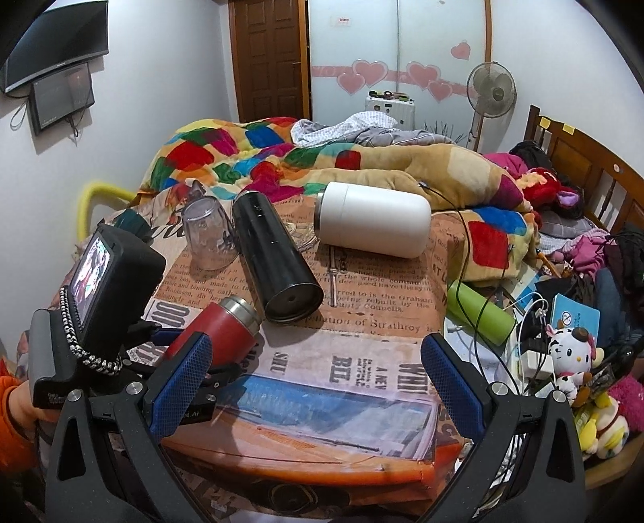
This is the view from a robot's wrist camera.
Verify: width of the white tumbler at pixel (378, 220) > 16 cm?
Answer: no
In this image, which is closer: the white tumbler at pixel (378, 220) or the colourful quilt at pixel (231, 158)?
Answer: the white tumbler
How long is the white tumbler at pixel (378, 220) in actual size in centimeters?
Answer: 13.8 cm
